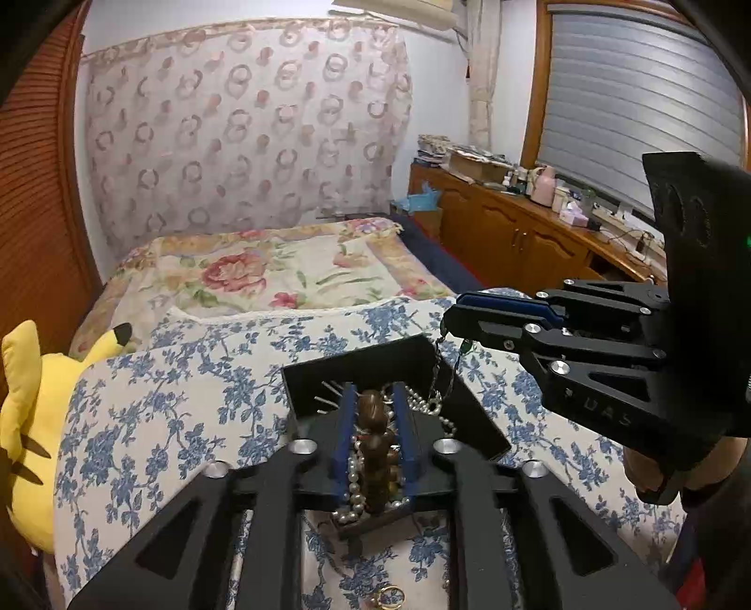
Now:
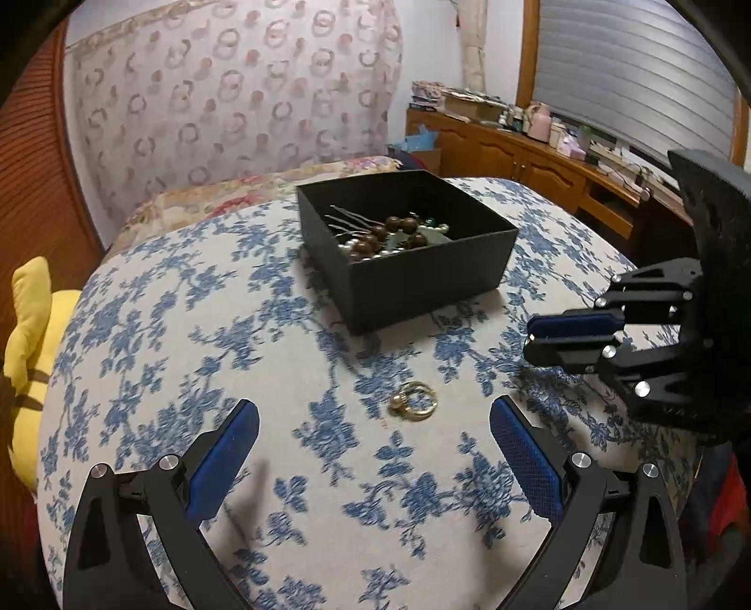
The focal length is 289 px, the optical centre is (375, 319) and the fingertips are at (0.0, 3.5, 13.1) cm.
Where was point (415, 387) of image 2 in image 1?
[390, 586]
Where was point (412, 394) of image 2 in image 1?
[387, 591]
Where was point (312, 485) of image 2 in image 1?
out of view
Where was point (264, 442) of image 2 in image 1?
out of view
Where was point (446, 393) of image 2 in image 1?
[414, 590]
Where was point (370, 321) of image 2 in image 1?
[355, 534]
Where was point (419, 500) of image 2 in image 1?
out of view
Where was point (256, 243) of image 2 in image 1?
[242, 399]
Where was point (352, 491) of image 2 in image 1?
out of view
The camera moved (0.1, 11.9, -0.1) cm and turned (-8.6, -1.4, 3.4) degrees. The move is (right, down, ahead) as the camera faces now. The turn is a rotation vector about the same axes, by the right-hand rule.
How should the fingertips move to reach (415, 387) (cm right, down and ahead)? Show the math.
In image 1: (390, 586)
Lens distortion: too large to triangulate
Estimated depth ≈ 15.8 cm
Right of the camera = (x - centre x) × depth / focal length = (415 - 375) × 15.8 / 289 = 2.2 cm
Down from the camera = (y - centre y) × depth / focal length = (387 - 319) × 15.8 / 289 = 3.7 cm
Offset = (right, down, depth) - fingertips = (2.2, 3.7, 15.8) - (0.0, 3.5, 13.1) = (2.2, 0.2, 2.7) cm
Would closing now pinch that exact spot? no
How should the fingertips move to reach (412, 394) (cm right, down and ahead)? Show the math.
In image 1: (387, 591)
Lens distortion: too large to triangulate
Estimated depth ≈ 15.6 cm
Right of the camera = (x - centre x) × depth / focal length = (412 - 375) × 15.6 / 289 = 2.0 cm
Down from the camera = (y - centre y) × depth / focal length = (394 - 319) × 15.6 / 289 = 4.0 cm
Offset = (right, down, depth) - fingertips = (2.0, 4.0, 15.6) - (0.0, 3.5, 13.1) = (2.0, 0.5, 2.5) cm
Would closing now pinch that exact spot? no
